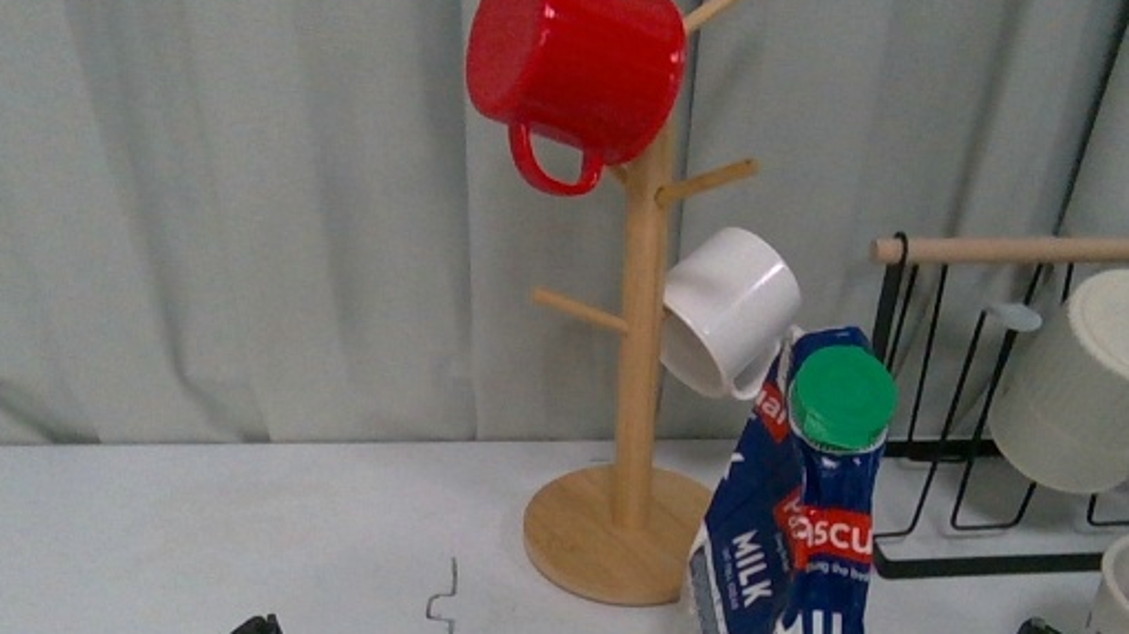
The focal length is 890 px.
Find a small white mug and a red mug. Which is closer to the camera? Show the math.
Small white mug: pixel (730, 294), depth ≈ 44.6 cm
Red mug: pixel (577, 60), depth ≈ 33.6 cm
Comparison: 33.6 < 44.6
Closer to the camera: red mug
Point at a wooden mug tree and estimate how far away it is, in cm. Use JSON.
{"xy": [610, 526], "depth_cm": 51.6}
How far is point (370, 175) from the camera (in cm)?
49.1
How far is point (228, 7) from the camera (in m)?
0.434
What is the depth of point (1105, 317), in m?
0.411
